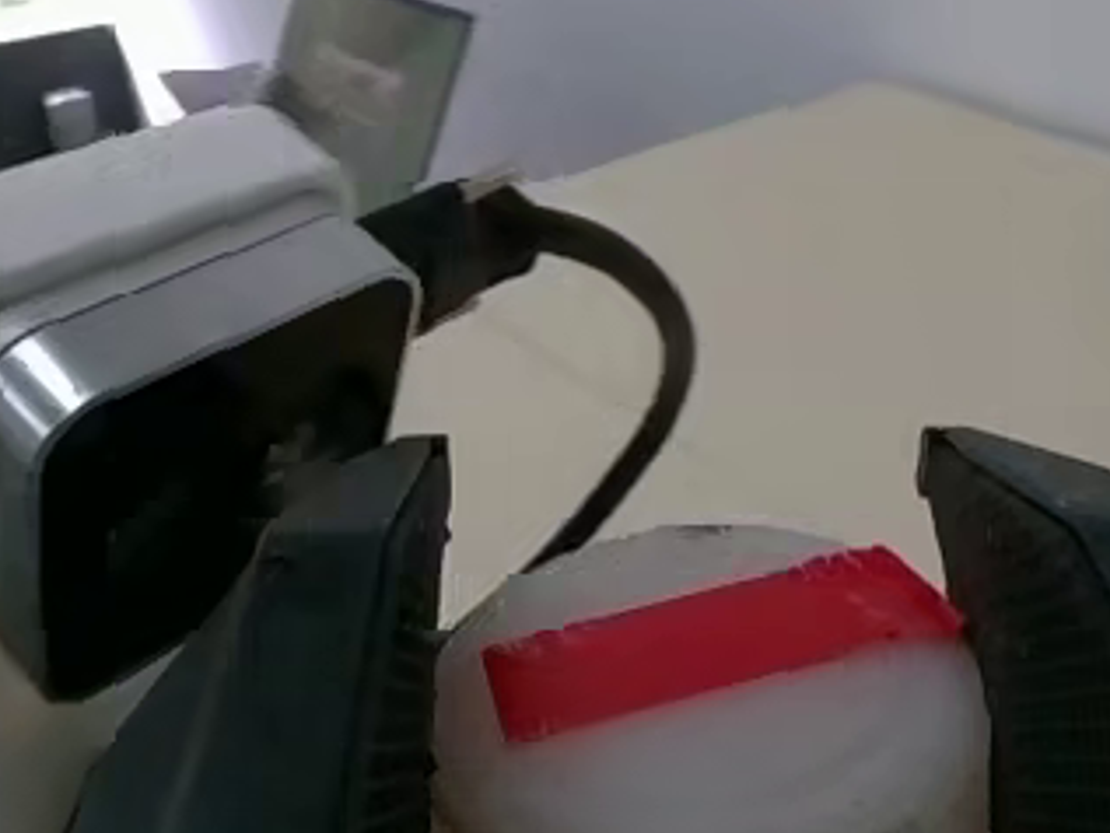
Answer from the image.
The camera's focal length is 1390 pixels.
- What is the depth value of the red label strip, in mm? Number only.
= 90
- The red label strip: how long, in mm? Number only.
= 31
